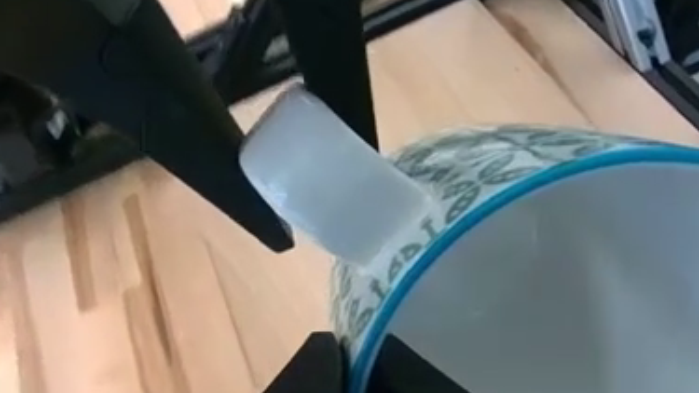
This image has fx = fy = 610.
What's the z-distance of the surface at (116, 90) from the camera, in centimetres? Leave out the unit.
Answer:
9.5
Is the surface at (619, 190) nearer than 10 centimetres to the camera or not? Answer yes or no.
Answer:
No.
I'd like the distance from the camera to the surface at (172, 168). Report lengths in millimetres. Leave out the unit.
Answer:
105
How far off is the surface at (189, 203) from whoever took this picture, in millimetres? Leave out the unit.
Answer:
386
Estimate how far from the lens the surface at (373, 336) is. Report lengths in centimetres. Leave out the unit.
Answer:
9.3
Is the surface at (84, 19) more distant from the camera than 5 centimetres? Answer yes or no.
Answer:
Yes.
